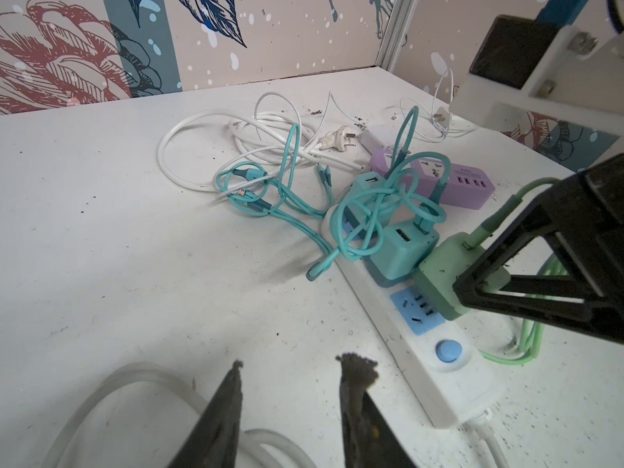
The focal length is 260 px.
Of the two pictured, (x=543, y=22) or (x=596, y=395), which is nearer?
(x=543, y=22)

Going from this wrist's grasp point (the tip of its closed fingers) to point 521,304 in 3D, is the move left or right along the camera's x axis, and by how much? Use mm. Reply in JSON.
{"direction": "right", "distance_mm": 123}

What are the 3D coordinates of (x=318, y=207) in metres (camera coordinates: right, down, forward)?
(0.007, -0.030, 0.318)

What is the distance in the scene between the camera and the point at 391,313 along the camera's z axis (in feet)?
0.712

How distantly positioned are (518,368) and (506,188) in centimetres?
28.7

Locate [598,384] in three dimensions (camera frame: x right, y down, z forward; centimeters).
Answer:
(24.1, 11.9, 24.9)

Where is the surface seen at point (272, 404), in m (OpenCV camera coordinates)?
(-0.028, 0.110, 0.182)

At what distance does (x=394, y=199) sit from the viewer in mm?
207

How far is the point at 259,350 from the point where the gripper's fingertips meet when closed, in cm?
11.7

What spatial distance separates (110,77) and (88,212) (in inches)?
11.12

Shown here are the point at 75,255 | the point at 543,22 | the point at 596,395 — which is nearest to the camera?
the point at 543,22

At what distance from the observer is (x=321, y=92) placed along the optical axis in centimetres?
54.1

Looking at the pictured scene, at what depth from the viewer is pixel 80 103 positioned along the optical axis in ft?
1.262

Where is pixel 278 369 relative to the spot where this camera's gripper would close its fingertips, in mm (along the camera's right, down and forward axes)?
(-16, 45, 102)

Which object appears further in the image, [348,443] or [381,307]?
[381,307]

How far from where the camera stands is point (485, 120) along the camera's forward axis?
0.497 feet

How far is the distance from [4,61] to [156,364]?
1.463ft

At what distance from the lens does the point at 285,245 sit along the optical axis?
10.64 inches

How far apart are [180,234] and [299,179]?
0.162 meters

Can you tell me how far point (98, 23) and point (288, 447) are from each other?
0.541 m

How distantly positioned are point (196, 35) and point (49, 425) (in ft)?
1.732

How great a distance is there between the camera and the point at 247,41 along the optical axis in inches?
19.88

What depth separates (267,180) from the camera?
1.031 feet

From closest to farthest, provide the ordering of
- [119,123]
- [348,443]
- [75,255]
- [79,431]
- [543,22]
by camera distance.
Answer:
1. [348,443]
2. [543,22]
3. [79,431]
4. [75,255]
5. [119,123]

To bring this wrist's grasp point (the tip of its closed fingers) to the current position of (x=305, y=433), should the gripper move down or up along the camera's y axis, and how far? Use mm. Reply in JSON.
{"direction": "down", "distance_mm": 74}

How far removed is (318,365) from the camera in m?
0.205

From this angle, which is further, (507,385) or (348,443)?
(507,385)
